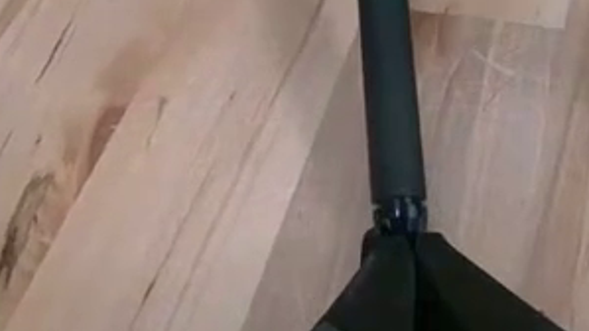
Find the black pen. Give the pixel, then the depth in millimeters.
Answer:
[392,205], 107 millimeters

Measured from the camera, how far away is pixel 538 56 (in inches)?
5.05

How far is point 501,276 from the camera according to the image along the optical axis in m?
0.11

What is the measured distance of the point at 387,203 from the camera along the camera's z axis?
108 mm

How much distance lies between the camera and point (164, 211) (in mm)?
130

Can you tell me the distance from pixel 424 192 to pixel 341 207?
1.9cm

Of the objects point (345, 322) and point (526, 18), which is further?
point (526, 18)

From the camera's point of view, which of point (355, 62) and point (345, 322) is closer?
point (345, 322)

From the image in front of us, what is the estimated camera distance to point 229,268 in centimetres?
12.1

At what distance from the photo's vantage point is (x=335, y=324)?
0.240ft

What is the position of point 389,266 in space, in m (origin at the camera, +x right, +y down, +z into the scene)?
(0.014, 0.014, 0.091)

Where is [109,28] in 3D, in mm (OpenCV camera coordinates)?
(-44, -33, 158)

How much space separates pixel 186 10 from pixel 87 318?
0.242 feet

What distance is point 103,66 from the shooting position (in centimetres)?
15.2

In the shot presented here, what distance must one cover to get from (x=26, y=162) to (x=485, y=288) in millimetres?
104

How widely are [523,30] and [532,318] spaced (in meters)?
0.08

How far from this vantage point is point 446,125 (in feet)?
0.41

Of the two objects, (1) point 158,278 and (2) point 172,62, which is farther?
(2) point 172,62
